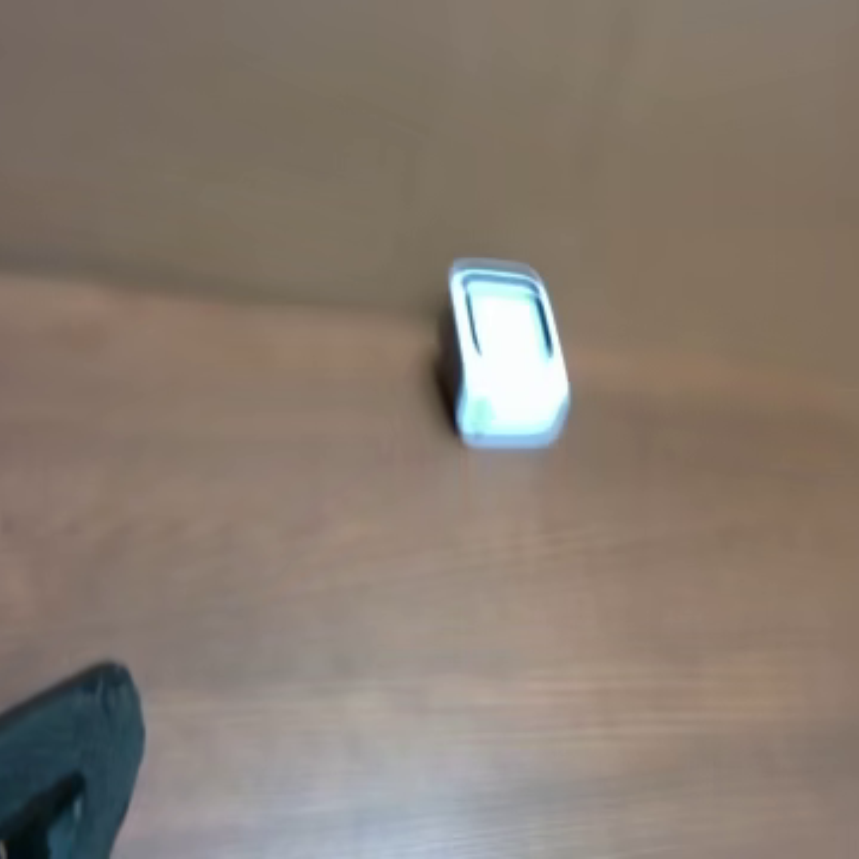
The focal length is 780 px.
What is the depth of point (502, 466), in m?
0.625
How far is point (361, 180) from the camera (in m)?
0.642
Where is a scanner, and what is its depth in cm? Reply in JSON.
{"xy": [509, 354], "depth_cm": 62.3}
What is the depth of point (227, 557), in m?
0.488
